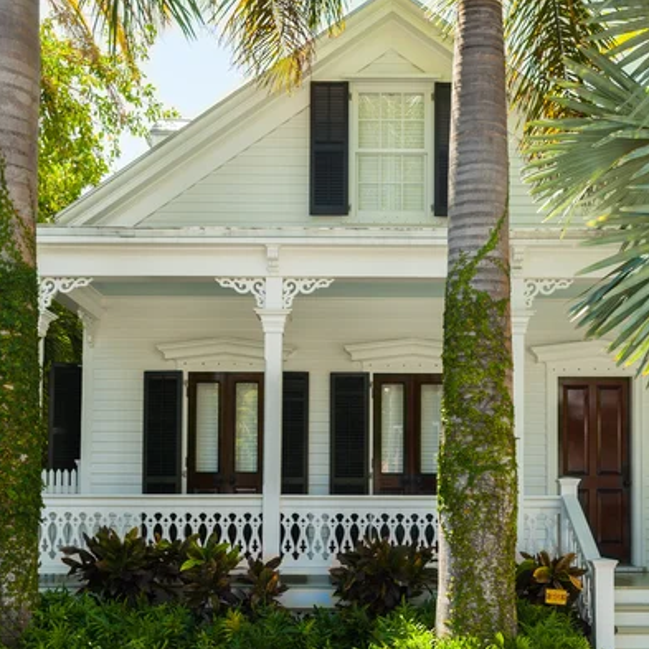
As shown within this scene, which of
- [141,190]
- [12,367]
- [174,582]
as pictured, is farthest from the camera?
[141,190]

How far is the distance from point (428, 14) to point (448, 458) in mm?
6324

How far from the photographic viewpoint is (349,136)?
12583mm

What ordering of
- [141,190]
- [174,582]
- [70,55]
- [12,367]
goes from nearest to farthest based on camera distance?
[12,367], [174,582], [141,190], [70,55]

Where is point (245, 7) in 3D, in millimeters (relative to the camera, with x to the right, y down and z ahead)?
(-790, -3170, 10691)

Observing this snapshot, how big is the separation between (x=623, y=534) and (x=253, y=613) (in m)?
5.21

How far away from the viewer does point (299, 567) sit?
1027 centimetres

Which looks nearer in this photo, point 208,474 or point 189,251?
point 189,251

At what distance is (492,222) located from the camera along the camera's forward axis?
786 centimetres

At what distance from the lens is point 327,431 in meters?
12.8

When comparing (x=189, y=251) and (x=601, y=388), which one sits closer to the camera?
(x=189, y=251)

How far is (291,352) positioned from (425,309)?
5.57 ft

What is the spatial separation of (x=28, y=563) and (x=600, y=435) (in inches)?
289

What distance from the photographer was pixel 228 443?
12.9 metres

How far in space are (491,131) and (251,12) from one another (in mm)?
3782

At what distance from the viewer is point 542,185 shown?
857 cm

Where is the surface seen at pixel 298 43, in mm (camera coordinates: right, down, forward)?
(-267, -2865, 10883)

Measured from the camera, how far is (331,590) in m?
10.3

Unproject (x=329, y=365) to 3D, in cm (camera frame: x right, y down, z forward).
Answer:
(6, 50, 1283)

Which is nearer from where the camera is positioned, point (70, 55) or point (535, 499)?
point (535, 499)

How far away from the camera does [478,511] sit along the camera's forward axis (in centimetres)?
761

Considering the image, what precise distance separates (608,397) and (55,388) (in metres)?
6.66

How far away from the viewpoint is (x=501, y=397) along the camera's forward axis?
7.79 m
